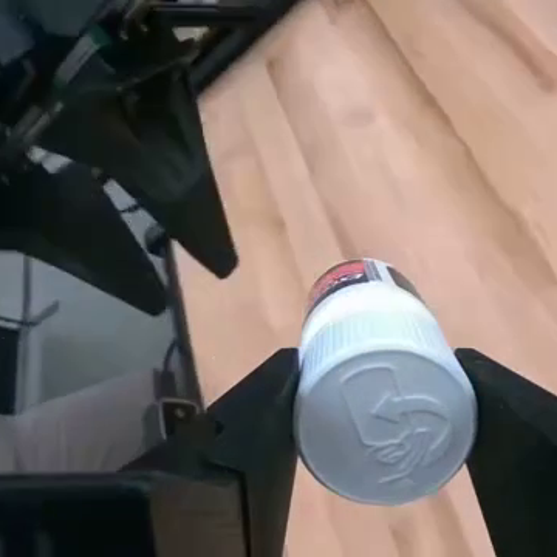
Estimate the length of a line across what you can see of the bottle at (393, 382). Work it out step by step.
Actual size ≈ 3.0 cm
Endpoints: (300, 376), (473, 388)
Size in pixels = √((473 - 300)² + (388 - 376)²) = 173 px
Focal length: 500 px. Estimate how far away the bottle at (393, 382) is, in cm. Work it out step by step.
Depth = focal length × actual size / size in pixels = 500 × 3.0 / 173 = 8.7 cm
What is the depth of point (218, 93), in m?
0.64
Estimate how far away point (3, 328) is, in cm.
229.3
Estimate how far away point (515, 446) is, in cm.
7.7
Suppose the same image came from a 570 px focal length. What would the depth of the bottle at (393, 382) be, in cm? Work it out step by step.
Depth = focal length × actual size / size in pixels = 570 × 3.0 / 173 = 9.9 cm
